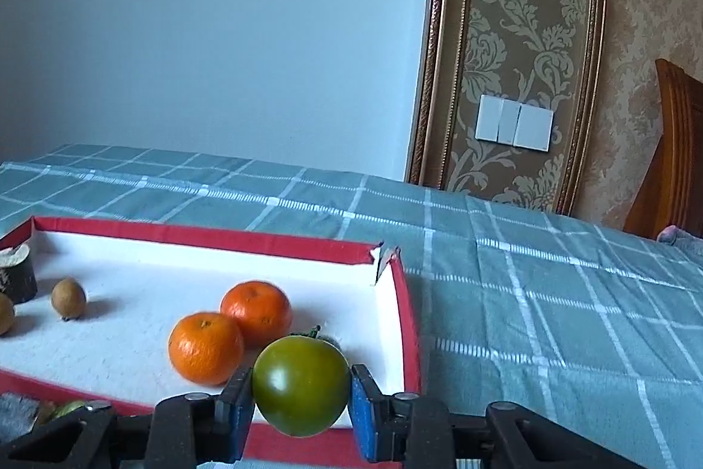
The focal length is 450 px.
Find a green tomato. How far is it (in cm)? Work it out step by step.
Pixel: (300, 376)
Edge pixels: (301, 335), (301, 436)
Size in the image = 436 - 335 = 101 px
Physical size ≈ 3.0 cm
Depth = focal length * physical size / size in the image = 450 * 3.0 / 101 = 13.4 cm
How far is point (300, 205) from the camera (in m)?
0.51
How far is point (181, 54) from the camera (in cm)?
80.8
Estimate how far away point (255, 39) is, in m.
0.80
